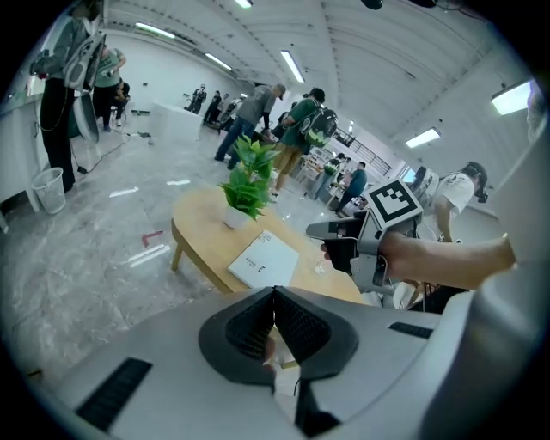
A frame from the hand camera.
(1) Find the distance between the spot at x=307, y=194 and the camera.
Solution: Its depth is about 349.1 cm.
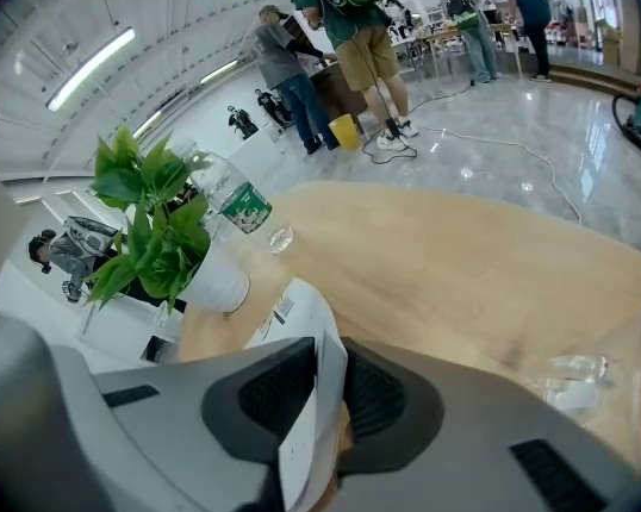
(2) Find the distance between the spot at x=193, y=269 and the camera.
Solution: Its depth is about 20.6 cm.
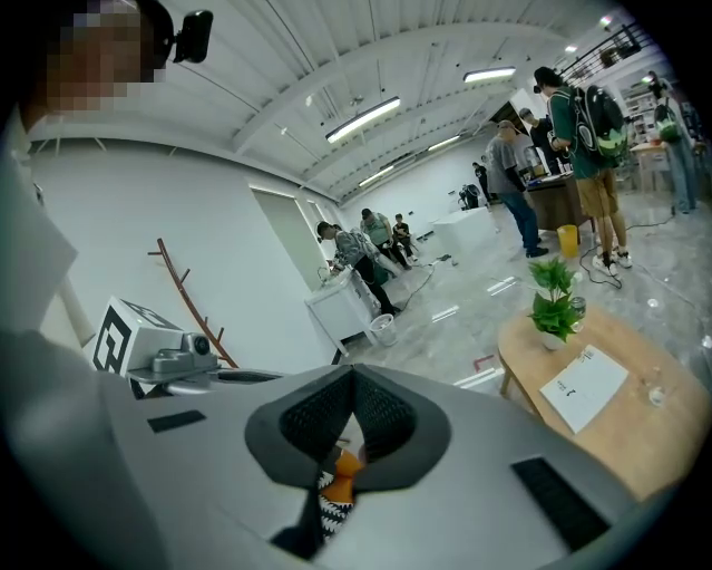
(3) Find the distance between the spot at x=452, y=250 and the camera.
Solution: Its depth is about 313.4 cm.
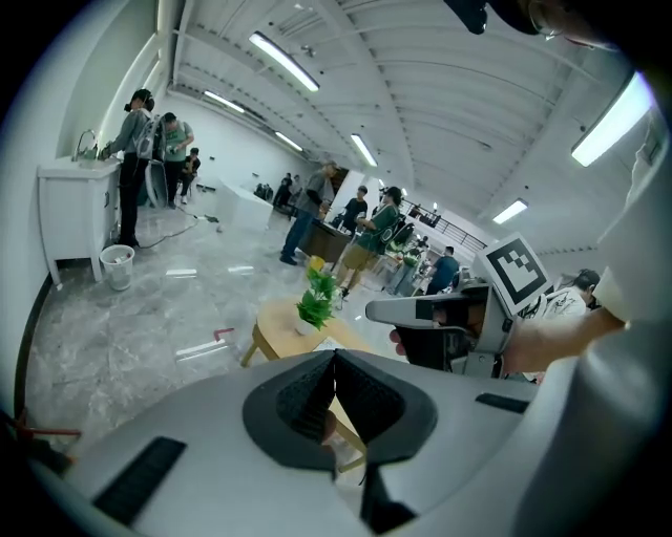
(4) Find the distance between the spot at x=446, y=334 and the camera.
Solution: Its depth is about 14.5 cm.
